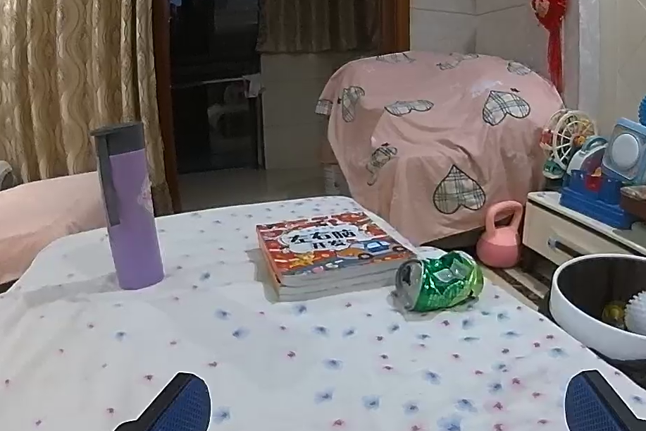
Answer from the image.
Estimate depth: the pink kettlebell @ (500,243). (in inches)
about 64.2 in
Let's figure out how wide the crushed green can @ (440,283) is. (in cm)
about 9.2 cm
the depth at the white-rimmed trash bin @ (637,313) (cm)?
about 42.9 cm
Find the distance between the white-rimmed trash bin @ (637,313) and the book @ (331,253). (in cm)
about 36.1 cm
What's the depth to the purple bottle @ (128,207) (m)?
about 0.422 m
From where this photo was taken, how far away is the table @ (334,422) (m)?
about 0.282 m
